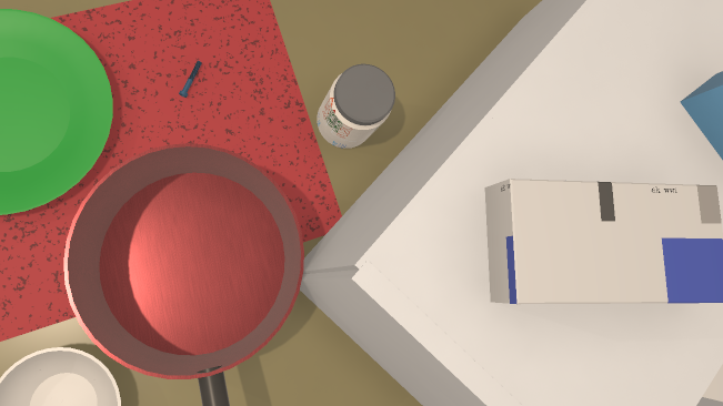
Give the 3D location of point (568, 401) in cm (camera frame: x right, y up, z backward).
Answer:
(11.6, -11.1, -34.1)

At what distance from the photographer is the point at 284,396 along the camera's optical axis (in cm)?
60.8

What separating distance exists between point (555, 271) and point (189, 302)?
1.310 ft

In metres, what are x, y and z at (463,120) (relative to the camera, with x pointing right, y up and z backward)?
(0.073, 0.060, -0.421)

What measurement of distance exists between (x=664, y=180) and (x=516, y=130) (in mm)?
101

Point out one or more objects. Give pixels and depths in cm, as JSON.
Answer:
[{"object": "bowl", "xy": [53, 405], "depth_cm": 55.3}, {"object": "box", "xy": [604, 243], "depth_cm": 32.3}]

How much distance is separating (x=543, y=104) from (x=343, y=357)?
1.216 ft

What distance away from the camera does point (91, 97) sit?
1.925 feet

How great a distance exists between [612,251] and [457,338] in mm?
96

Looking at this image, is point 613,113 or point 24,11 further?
point 24,11

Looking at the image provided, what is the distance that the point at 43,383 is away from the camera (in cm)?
55.3

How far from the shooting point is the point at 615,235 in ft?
1.07

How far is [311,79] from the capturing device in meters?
0.66

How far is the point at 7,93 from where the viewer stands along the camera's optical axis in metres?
0.58

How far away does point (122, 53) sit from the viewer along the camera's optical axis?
0.61 m

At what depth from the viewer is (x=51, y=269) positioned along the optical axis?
0.57 m
